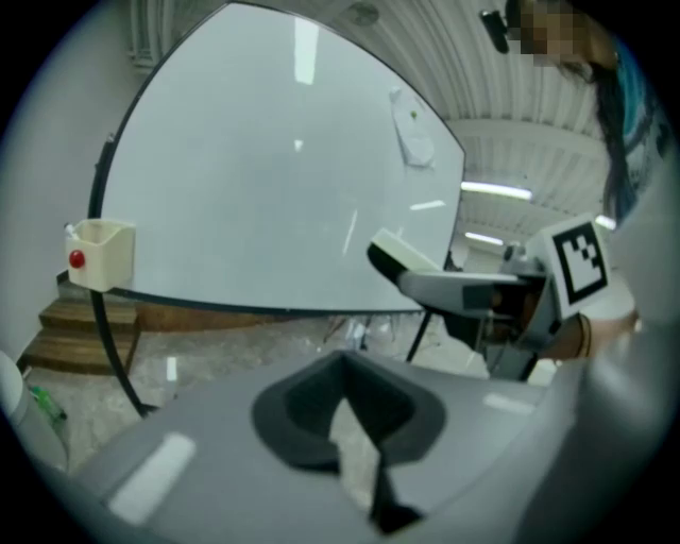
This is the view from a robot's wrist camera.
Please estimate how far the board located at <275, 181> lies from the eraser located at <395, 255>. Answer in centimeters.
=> 30.2 centimeters.
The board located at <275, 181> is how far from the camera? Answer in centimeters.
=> 30.0 centimeters.
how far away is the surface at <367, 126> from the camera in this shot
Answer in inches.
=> 14.0 inches.
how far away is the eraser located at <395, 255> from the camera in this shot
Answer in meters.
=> 0.152 meters.
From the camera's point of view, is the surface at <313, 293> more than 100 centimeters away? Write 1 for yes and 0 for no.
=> 0
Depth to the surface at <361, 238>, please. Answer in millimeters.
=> 440 millimeters.
